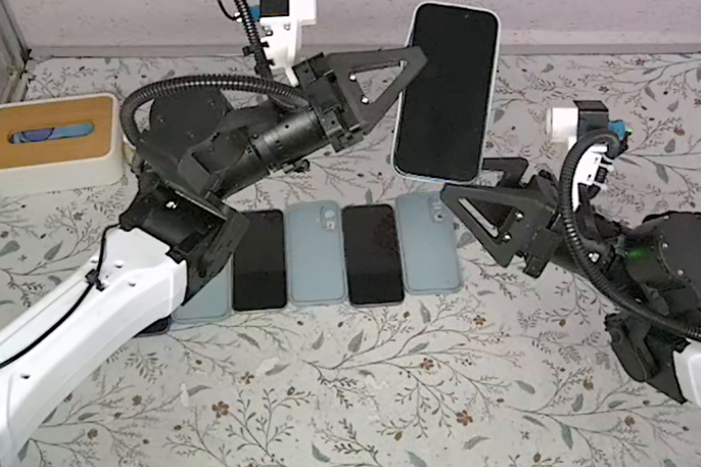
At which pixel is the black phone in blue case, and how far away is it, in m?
(374, 268), 0.979 m
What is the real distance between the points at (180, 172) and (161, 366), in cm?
46.8
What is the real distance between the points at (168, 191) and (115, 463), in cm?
40.4
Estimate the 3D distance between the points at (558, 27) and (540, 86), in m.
0.13
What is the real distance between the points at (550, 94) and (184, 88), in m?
0.78
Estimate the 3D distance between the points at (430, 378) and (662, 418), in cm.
26.8
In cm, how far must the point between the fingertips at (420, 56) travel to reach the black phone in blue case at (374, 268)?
42.4
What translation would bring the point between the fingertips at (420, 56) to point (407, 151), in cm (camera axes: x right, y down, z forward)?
-1.2, 7.9, -1.0
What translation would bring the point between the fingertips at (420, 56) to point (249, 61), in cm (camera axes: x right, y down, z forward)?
-14.2, 0.4, 0.1
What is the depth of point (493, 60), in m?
0.63
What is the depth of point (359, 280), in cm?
97.6
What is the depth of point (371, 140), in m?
1.12
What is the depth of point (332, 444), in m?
0.85
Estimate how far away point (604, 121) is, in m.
0.62
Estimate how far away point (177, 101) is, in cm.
54.4
